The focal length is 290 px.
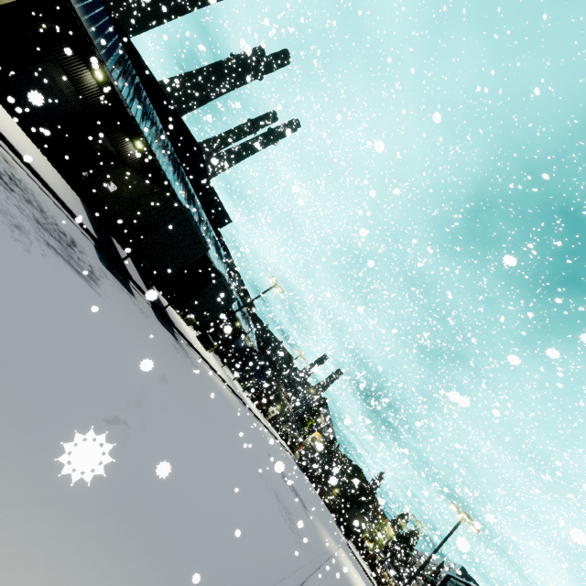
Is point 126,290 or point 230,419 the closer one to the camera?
point 126,290

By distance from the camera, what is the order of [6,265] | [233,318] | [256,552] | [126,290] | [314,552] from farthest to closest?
[233,318] → [314,552] → [126,290] → [256,552] → [6,265]

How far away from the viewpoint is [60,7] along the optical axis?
60.0 ft

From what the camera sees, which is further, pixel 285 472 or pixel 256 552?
pixel 285 472

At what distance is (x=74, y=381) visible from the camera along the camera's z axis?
17.0ft

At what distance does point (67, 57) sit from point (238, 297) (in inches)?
1424

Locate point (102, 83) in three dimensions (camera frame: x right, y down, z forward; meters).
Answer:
(-13.96, -15.30, 21.42)

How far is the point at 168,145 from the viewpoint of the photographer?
83.5 feet

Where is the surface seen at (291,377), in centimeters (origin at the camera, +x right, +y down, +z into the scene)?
(-31, 1895, 6556)

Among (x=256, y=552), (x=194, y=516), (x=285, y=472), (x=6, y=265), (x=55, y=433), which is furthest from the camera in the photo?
(x=285, y=472)

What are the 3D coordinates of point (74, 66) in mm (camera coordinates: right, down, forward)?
(-14999, -15565, 20125)

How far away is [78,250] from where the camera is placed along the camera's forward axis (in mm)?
10938

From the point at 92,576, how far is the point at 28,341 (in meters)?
3.47

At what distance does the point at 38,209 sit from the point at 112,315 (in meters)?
4.31

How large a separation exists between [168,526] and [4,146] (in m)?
13.4

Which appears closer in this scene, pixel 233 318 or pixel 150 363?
pixel 150 363

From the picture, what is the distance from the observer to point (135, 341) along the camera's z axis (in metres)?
10.1

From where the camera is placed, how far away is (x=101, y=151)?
21.7m

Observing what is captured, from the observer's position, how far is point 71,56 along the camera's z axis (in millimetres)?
19781

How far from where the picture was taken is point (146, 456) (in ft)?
19.1

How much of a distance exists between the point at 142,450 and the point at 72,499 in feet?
7.84

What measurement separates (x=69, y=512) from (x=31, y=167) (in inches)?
525

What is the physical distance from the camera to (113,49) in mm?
18781
